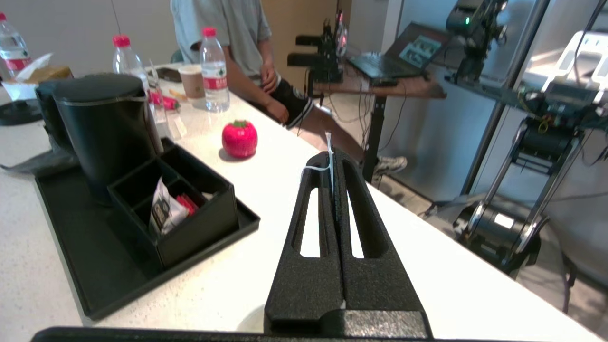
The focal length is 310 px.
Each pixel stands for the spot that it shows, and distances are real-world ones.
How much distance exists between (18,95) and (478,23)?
131.4 cm

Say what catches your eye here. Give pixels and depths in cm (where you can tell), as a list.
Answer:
- kettle (101,128): 43.3 cm
- white string (330,165)

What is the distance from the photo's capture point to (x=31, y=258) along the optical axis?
428 mm

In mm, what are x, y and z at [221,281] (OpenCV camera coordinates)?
(-113, 143, 402)

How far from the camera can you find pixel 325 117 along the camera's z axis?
4.777 feet

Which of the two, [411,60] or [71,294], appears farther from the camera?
[411,60]

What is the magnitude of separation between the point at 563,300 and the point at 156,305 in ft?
4.421

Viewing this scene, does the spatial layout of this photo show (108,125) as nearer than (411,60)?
Yes

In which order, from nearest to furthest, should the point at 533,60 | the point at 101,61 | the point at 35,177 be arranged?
the point at 35,177
the point at 533,60
the point at 101,61

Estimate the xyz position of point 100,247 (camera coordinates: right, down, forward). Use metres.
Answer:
(-0.295, 0.108, 0.435)

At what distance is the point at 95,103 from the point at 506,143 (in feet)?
4.202

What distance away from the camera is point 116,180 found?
0.479 meters

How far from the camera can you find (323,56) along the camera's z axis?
1.188 meters

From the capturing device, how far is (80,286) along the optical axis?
1.252 feet

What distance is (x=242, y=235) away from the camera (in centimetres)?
46.0

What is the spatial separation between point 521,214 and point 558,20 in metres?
0.660

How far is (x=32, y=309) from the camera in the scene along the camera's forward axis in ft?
1.198

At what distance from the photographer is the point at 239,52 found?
1.171 metres
